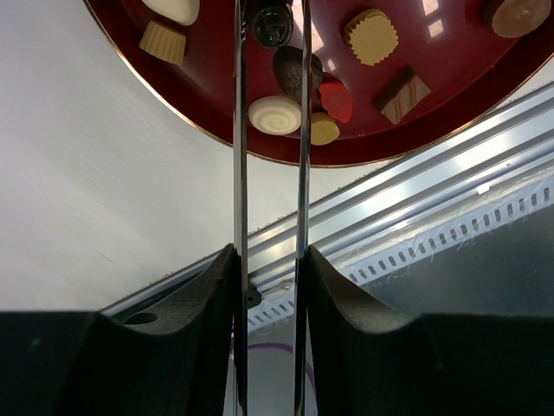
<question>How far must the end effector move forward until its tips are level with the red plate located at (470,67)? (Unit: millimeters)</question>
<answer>Around 143 millimeters to go.</answer>
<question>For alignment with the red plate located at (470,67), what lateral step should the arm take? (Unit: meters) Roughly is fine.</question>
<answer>0.14 meters to the right, roughly.</answer>
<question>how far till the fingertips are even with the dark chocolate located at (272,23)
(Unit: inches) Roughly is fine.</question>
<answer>5 inches along the approach axis.</answer>
